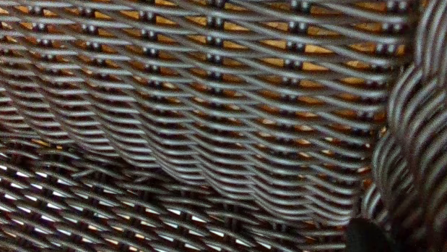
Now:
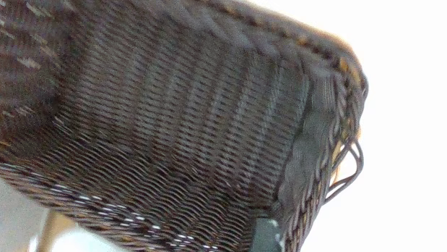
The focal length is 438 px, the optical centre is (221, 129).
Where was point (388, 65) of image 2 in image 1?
out of view
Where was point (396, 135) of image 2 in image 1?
out of view
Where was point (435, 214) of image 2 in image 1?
out of view
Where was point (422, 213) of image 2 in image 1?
out of view
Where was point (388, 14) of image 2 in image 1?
out of view
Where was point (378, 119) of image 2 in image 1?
out of view
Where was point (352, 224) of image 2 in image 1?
out of view
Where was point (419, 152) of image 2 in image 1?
out of view
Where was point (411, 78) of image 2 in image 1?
out of view
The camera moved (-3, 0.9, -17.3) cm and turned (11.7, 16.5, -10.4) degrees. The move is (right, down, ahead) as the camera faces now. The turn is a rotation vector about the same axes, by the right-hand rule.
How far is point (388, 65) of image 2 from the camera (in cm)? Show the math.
Same point in image 1: out of view, so can't triangulate
Depth ≈ 44.6 cm
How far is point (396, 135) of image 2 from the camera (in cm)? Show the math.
Same point in image 1: out of view, so can't triangulate
Depth ≈ 46.0 cm
